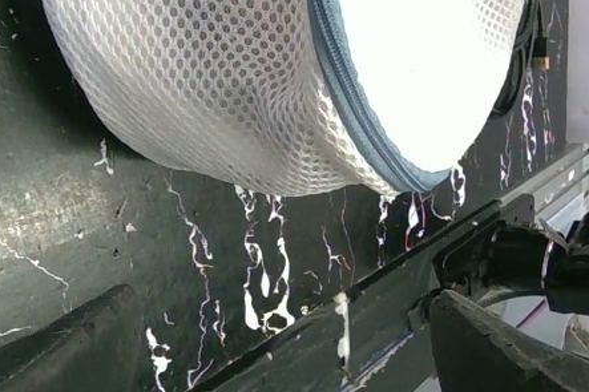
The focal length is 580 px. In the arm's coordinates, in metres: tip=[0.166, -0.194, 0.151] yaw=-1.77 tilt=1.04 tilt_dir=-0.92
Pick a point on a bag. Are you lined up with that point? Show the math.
Bag: at (285, 32)
Going straight down, the gripper lands at: (42, 232)
Error right in the picture ≈ 0.020 m
Error up in the picture ≈ 0.070 m
Picture right, in the arm's axes = (cos(yaw), sin(yaw)) = (cos(-1.77), sin(-1.77)) = (-0.198, -0.980)
Picture up, in the arm's axes = (-sin(yaw), cos(yaw)) = (0.980, -0.198)
Move = error right · picture right + error up · picture up = 0.020 · (-0.198, -0.980) + 0.070 · (0.980, -0.198) = (0.065, -0.033) m
New position = tip + move = (0.166, -0.194) + (0.065, -0.033) = (0.231, -0.227) m
Length of the move = √(0.065² + (-0.033)²) = 0.073 m
Lined up (within 0.02 m)? 0.073 ≥ 0.02, so no
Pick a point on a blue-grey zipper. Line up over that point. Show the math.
Blue-grey zipper: at (399, 172)
Going straight down, the gripper lands at: (42, 232)
Error right in the picture ≈ 0.058 m
Error up in the picture ≈ 0.029 m
Picture right, in the arm's axes = (cos(yaw), sin(yaw)) = (cos(-1.77), sin(-1.77)) = (-0.198, -0.980)
Picture up, in the arm's axes = (-sin(yaw), cos(yaw)) = (0.980, -0.198)
Move = error right · picture right + error up · picture up = 0.058 · (-0.198, -0.980) + 0.029 · (0.980, -0.198) = (0.017, -0.063) m
New position = tip + move = (0.166, -0.194) + (0.017, -0.063) = (0.183, -0.257) m
Length of the move = √(0.017² + (-0.063)²) = 0.065 m
Lined up to begin with (within 0.02 m)? 0.065 ≥ 0.02, so no
